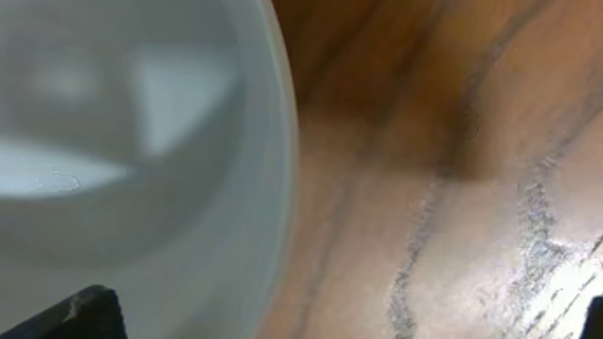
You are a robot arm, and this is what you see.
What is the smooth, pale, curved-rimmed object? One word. Dish
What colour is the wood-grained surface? The wood-grained surface is brown.
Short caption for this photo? Close-up of dish on wooden surface
Check whether the distance from the camera to the grey bowl at pixel (20, 83) exceeds 6.6 centimeters. Yes
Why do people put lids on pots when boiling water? A lid traps heat, so the water boils faster.
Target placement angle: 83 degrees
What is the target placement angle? The target placement angle is 83 degrees.
Estimate the real-world distance between the grey bowl at pixel (20, 83) and point (13, 304). Use cm. Just the number. 5.4
